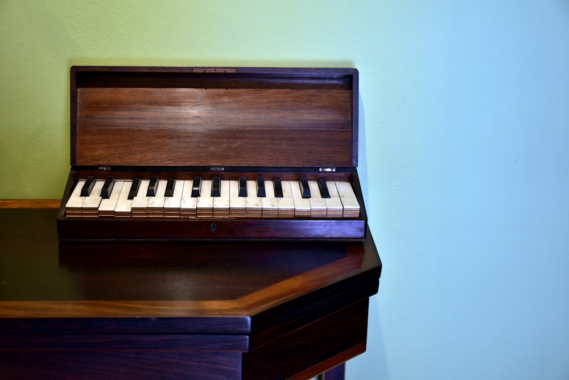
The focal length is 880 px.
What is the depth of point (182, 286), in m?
1.149
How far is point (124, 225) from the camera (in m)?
1.257
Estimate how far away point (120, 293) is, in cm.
113.1
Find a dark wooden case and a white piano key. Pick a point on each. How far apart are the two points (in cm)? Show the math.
Dark wooden case: at (212, 142), depth: about 135.1 cm
White piano key: at (205, 200), depth: about 127.2 cm
Offset across the image: about 8.9 cm
Depth offset = 135.1 - 127.2 = 7.9 cm
Total distance = sqrt(offset across the image^2 + depth offset^2) = sqrt(8.9^2 + 7.9^2) = 11.9 cm
